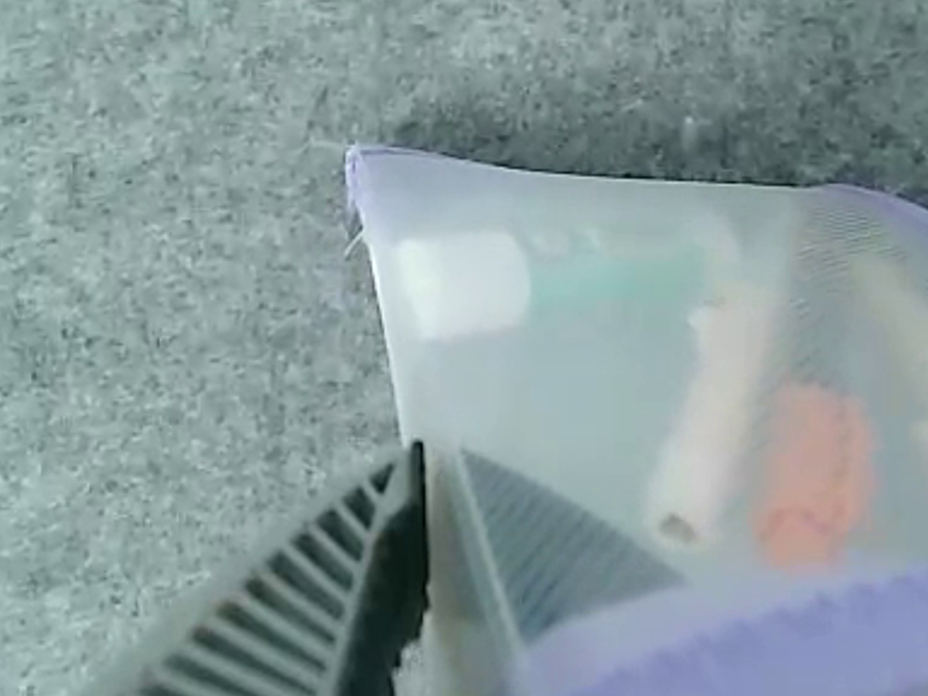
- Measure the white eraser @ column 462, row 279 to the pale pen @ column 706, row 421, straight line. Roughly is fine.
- 6 centimeters
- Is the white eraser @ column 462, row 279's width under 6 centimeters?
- Yes
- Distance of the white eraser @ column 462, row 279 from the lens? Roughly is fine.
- 25 centimeters
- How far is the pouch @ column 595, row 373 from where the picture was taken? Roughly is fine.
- 25 centimeters
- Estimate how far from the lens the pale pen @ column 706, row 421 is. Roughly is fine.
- 25 centimeters
